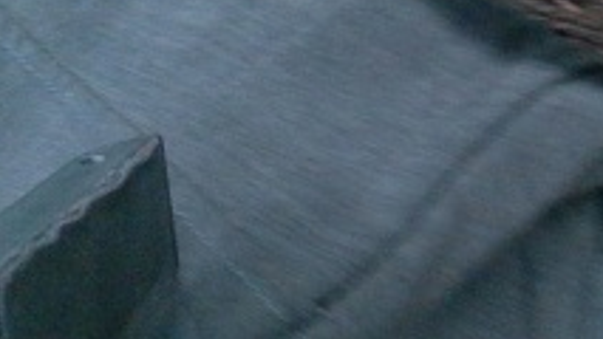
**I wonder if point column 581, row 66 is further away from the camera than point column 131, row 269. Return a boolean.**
True

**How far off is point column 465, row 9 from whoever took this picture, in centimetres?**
About 14.7 cm.

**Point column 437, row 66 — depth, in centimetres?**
About 14.3 cm.

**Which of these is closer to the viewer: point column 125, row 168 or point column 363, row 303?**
Point column 125, row 168.

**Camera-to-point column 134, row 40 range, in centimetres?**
About 16.1 cm.

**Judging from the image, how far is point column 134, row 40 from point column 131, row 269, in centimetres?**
About 9.2 cm.

